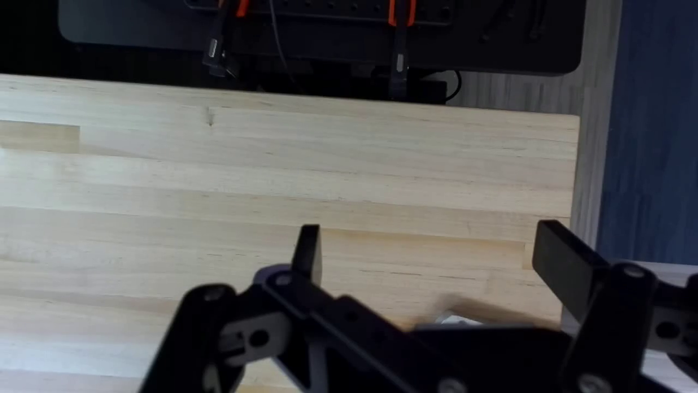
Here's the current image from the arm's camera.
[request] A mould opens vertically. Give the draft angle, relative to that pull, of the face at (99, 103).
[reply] 90°.
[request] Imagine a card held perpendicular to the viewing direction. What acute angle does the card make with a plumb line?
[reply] 86°.
